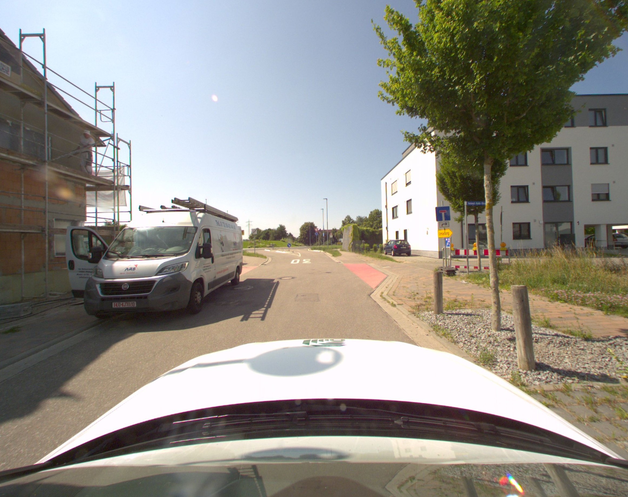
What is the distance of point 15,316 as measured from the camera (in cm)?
615

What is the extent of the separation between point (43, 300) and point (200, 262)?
598 centimetres

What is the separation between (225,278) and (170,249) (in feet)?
8.52

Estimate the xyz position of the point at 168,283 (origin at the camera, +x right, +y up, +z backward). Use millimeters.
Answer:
(-2835, -666, -5197)

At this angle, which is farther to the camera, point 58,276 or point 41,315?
point 58,276

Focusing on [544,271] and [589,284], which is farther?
[544,271]

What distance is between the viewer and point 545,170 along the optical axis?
19.6 m

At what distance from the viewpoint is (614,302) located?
187 inches

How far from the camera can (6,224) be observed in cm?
722

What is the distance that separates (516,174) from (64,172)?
2645 centimetres

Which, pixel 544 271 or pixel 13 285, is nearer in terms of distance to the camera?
pixel 544 271

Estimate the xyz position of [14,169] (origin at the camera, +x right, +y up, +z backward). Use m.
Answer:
(-9.23, 2.42, -8.21)

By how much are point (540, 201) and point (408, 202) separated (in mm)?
10337

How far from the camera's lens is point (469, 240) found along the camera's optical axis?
1967 centimetres

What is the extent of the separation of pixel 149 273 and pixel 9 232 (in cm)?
676

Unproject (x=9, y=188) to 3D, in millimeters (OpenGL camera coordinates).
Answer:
(-9265, 1822, -8140)

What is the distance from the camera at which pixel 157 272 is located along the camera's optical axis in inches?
206

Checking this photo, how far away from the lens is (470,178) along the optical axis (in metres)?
10.4

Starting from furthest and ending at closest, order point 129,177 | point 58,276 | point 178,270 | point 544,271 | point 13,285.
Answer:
point 129,177 → point 58,276 → point 13,285 → point 544,271 → point 178,270

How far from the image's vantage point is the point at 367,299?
6914mm

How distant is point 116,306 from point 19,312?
3.28 metres

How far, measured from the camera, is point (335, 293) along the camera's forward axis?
7.61 meters

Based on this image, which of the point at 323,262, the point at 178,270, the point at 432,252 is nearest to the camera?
the point at 178,270
